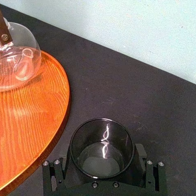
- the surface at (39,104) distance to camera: 27 cm
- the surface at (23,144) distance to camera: 22 cm
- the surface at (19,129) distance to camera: 24 cm
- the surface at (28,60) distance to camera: 25 cm
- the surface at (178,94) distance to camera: 28 cm
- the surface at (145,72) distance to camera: 32 cm
